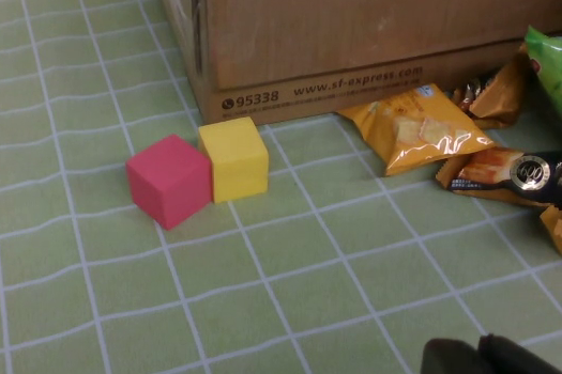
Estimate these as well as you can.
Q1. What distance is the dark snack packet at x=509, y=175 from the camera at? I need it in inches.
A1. Its depth is about 15.6 inches.

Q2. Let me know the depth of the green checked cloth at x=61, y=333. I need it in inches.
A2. Approximately 14.0 inches.

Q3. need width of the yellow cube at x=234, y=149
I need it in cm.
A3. About 3.6 centimetres across.

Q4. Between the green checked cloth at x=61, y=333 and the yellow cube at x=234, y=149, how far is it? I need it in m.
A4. My estimate is 0.151 metres.

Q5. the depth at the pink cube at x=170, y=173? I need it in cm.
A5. Somewhere near 38.7 centimetres.

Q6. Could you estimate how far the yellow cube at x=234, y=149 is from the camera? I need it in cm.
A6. It's 40.1 centimetres away.

